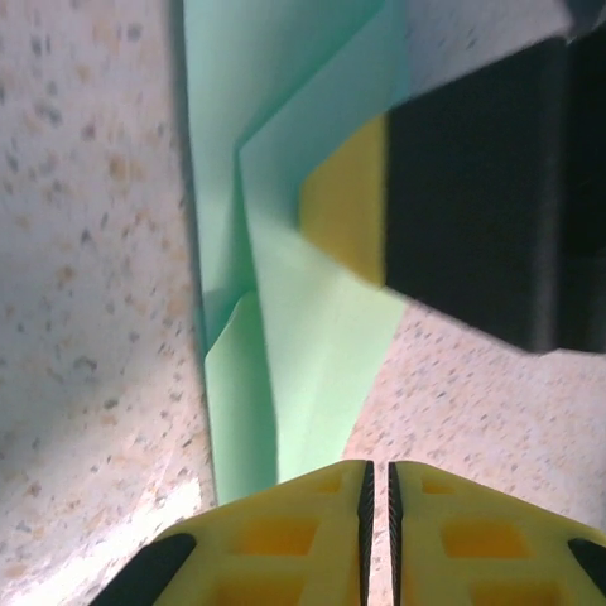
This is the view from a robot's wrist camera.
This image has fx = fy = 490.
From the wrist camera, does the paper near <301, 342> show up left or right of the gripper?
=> Easy: left.
